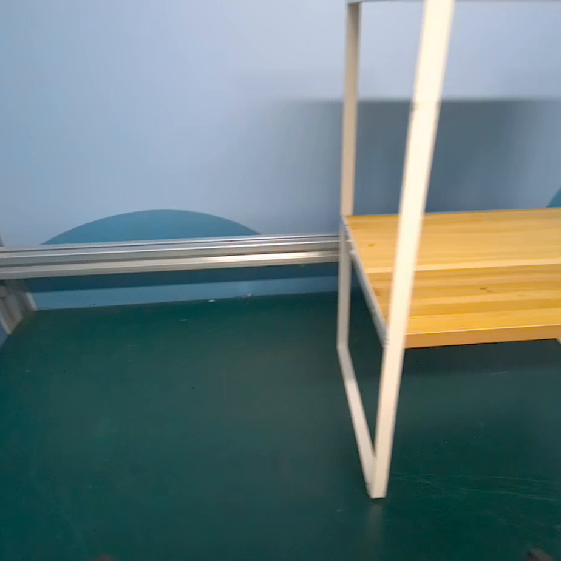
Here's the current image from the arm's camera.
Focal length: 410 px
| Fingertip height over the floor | 9 inches |
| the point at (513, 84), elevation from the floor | 9 inches |
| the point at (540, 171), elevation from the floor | 5 inches |
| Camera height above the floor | 13 inches |
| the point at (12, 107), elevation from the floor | 9 inches |
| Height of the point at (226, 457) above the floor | 0 inches |
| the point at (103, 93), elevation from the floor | 9 inches |
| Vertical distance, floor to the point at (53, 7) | 12 inches |
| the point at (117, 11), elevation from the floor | 12 inches |
